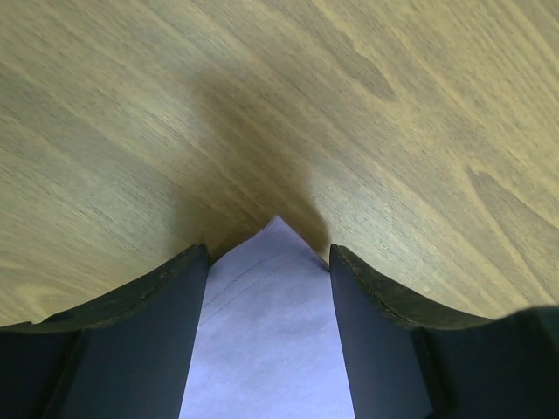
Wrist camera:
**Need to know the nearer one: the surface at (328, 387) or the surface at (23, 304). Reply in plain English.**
Between the surface at (328, 387) and the surface at (23, 304), the one that comes first in depth is the surface at (23, 304).

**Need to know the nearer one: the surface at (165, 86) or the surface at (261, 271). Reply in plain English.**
Between the surface at (165, 86) and the surface at (261, 271), the one that comes first in depth is the surface at (165, 86).

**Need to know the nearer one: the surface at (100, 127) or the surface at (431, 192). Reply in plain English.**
Between the surface at (100, 127) and the surface at (431, 192), the one that comes first in depth is the surface at (100, 127).

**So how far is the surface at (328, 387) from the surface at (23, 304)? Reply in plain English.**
A straight line from the surface at (328, 387) to the surface at (23, 304) would be 15.4 centimetres long.

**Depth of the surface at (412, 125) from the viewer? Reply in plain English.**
The surface at (412, 125) sits 14.5 centimetres from the camera.

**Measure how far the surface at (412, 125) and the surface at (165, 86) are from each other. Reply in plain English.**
distance from the surface at (412, 125) to the surface at (165, 86) is roughly 10.2 centimetres

